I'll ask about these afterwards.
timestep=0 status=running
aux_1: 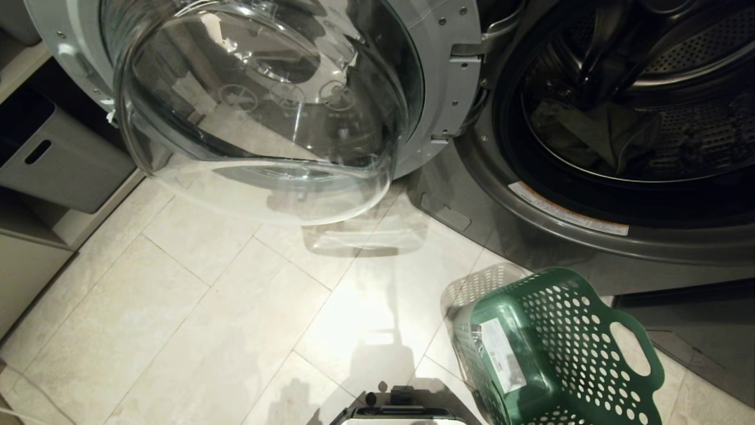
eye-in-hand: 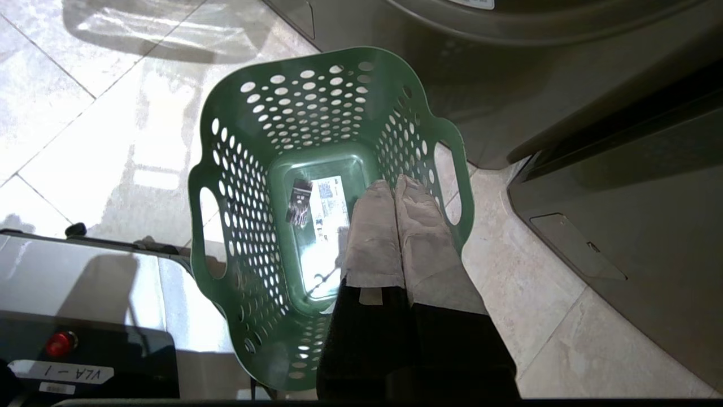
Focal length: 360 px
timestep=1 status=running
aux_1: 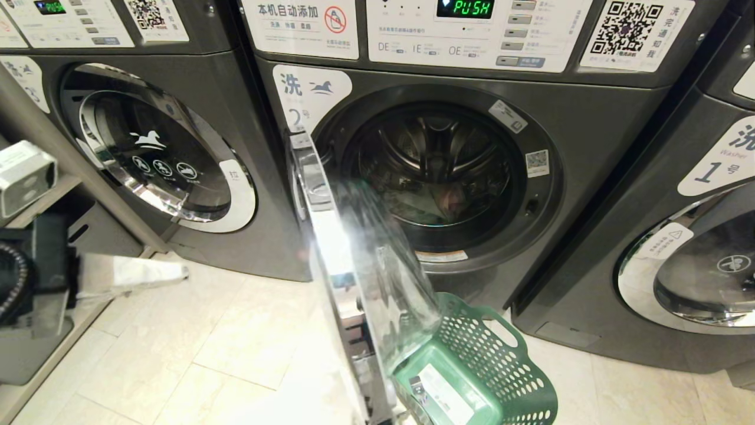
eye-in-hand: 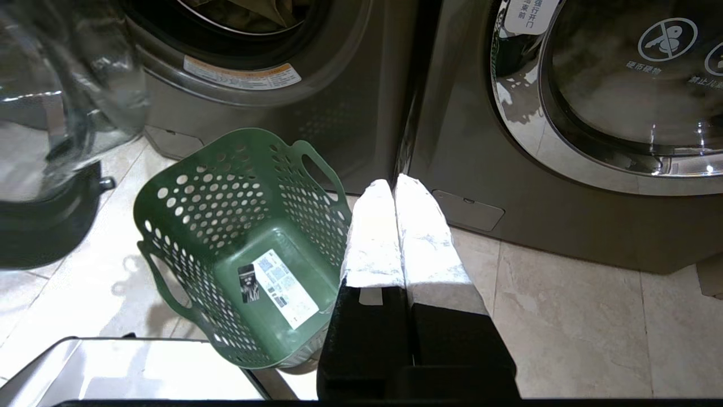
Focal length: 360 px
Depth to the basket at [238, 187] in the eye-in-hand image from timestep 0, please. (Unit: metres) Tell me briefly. Maybe 0.529 m.
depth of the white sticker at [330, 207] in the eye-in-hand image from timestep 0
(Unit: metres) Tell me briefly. Approximately 0.749 m.
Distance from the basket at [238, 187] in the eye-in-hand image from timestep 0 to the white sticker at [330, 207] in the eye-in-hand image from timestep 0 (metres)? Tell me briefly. About 0.250 m.
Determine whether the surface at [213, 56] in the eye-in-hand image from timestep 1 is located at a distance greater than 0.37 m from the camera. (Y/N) Y
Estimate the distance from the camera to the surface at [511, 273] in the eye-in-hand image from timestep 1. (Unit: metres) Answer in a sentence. It's 0.896 m away.
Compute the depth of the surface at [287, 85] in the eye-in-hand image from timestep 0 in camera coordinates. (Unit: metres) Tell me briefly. Roughly 0.515 m from the viewpoint.
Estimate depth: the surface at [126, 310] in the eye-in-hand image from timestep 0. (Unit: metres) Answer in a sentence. Its depth is about 0.456 m.
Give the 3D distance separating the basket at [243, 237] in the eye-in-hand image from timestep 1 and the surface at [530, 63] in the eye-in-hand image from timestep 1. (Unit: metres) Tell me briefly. Estimated: 0.710 m.
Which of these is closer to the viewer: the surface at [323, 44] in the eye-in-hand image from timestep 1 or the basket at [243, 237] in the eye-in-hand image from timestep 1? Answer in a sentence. Pretty sure it's the surface at [323, 44] in the eye-in-hand image from timestep 1.
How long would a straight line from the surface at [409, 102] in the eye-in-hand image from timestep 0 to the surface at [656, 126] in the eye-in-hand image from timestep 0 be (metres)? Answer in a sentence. I get 0.296 m.
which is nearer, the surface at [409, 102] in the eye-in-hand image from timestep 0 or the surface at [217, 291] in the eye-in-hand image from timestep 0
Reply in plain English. Closer: the surface at [217, 291] in the eye-in-hand image from timestep 0
